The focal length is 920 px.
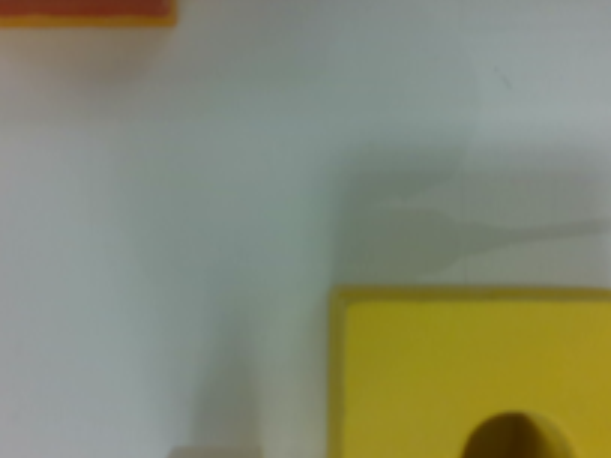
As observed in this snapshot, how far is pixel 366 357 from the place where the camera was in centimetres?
13.0

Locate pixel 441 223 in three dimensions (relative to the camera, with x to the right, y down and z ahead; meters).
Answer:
(0.024, -0.001, 0.161)

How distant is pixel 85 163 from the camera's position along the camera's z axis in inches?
6.22

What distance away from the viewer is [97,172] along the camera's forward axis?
158 mm

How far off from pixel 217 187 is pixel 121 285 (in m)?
0.024

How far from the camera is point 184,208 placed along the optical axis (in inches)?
6.25

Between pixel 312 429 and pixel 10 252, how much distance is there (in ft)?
0.197

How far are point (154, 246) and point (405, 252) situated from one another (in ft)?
0.144

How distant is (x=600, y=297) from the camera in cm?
13.8

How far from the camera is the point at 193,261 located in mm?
159

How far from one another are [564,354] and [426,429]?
2.2 cm

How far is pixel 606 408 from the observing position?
131mm

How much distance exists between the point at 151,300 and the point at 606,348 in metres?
0.075

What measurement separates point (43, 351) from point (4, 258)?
0.017 m

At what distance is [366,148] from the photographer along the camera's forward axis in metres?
0.161

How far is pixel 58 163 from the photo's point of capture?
0.158m

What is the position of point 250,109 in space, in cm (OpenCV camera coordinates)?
(-1.0, -2.1, 16.0)

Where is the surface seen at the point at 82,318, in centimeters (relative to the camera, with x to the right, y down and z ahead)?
(-3.8, 1.5, 15.8)
